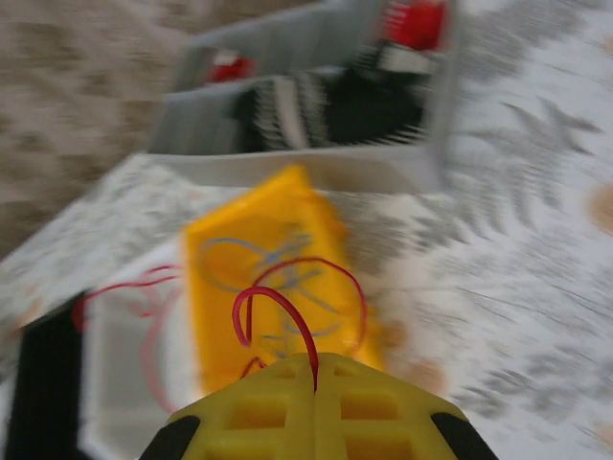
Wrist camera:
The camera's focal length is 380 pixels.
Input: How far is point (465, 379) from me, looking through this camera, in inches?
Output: 9.9 in
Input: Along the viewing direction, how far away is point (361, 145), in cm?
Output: 26.8 cm
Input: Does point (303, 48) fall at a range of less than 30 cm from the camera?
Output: no
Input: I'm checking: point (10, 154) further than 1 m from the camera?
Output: no
